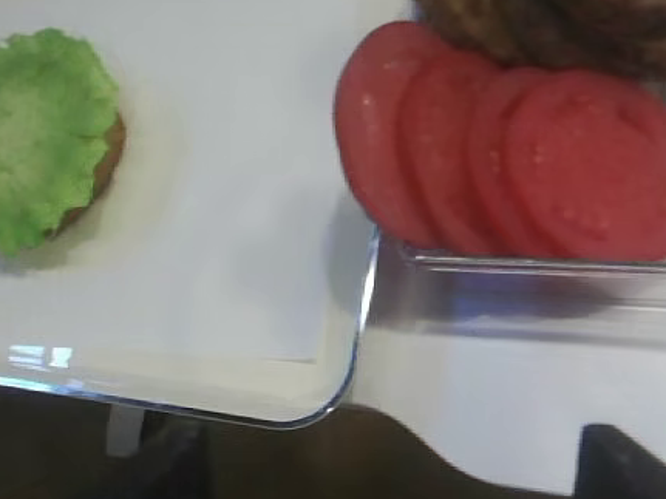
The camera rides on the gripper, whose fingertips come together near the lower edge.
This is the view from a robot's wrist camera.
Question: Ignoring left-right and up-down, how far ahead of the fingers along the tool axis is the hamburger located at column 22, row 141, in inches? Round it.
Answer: 11 in

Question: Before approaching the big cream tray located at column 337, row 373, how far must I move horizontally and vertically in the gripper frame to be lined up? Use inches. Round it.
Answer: Left by 1 in, down by 3 in

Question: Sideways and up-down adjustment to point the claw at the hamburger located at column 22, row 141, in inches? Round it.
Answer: Left by 7 in, up by 1 in

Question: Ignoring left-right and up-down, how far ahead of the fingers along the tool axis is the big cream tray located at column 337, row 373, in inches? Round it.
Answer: 7 in

